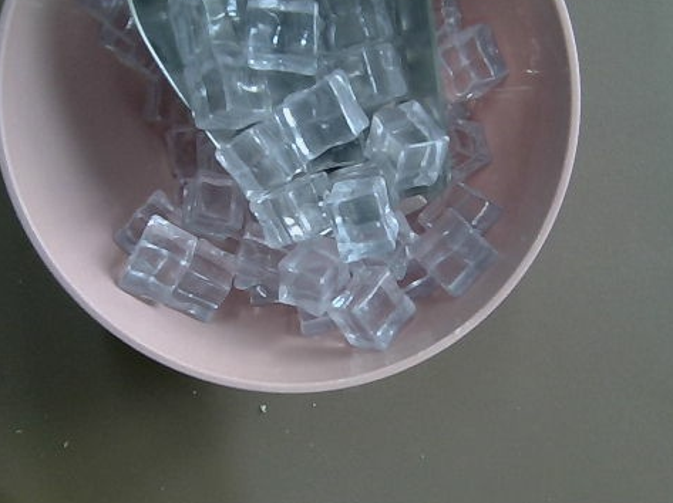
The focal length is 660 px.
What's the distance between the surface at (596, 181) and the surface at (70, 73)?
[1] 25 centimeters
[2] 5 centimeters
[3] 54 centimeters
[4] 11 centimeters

[1]

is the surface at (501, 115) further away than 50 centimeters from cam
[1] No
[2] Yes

[1]

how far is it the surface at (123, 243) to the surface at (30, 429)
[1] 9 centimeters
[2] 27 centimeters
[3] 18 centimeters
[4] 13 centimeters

[4]

